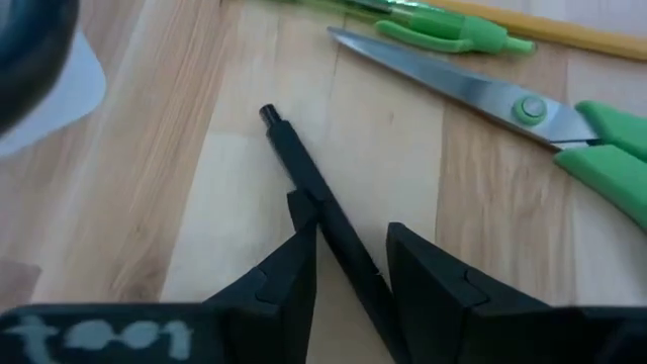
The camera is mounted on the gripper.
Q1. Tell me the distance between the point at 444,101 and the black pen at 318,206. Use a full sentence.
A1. From the point at 444,101 to the black pen at 318,206 it is 0.054 m.

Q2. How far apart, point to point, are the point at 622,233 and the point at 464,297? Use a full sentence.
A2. The point at 622,233 and the point at 464,297 sit about 0.072 m from each other.

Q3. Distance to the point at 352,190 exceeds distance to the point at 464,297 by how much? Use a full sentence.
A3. The difference in camera distance, the point at 352,190 minus the point at 464,297, is 0.042 m.

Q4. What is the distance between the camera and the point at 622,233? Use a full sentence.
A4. The estimated depth of the point at 622,233 from the camera is 0.097 m.

